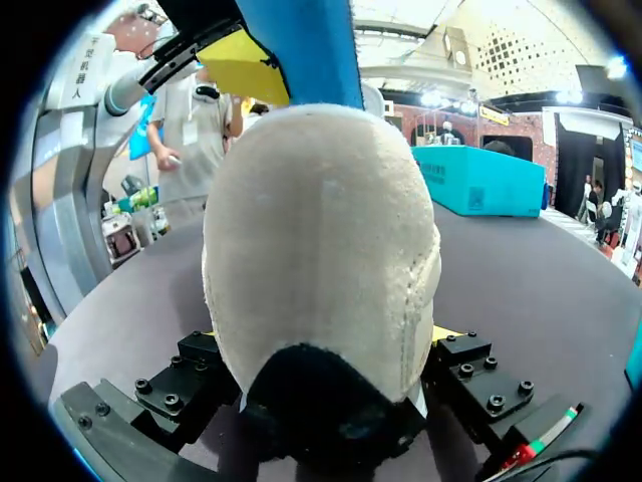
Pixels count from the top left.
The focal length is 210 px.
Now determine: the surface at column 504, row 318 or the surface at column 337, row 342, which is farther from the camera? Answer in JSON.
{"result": "surface at column 504, row 318"}

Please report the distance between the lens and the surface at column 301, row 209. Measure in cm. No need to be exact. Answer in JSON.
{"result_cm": 4}

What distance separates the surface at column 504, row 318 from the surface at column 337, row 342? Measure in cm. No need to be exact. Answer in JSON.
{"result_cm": 16}

